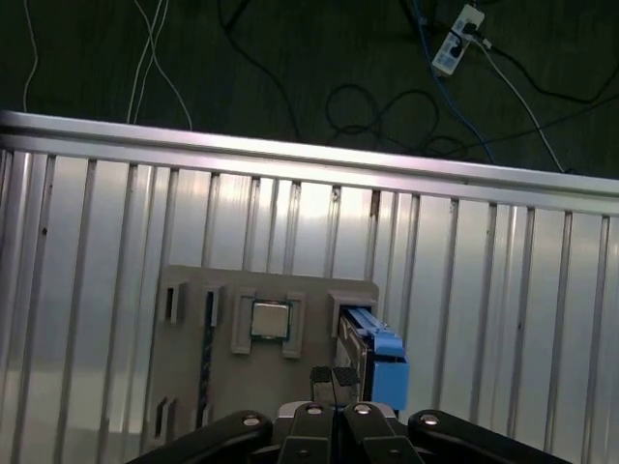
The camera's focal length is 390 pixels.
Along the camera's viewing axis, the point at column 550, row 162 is 49.4 inches out.
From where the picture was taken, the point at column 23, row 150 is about 14.6 inches away.
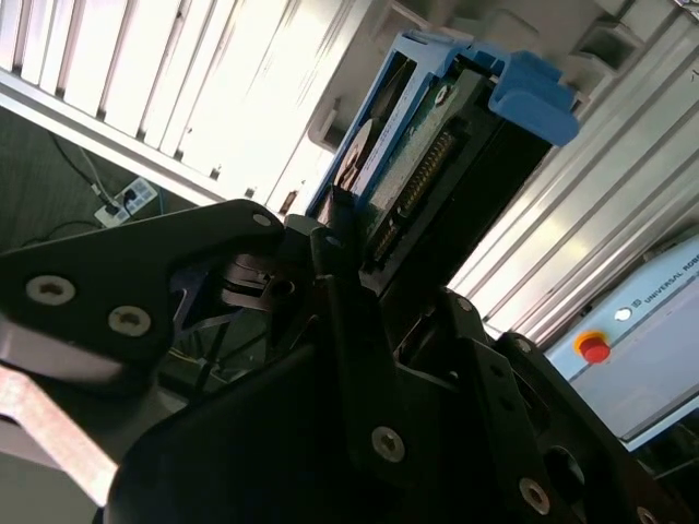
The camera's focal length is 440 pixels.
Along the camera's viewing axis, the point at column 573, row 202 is 17.8 inches out.
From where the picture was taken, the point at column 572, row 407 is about 4.0 inches away.
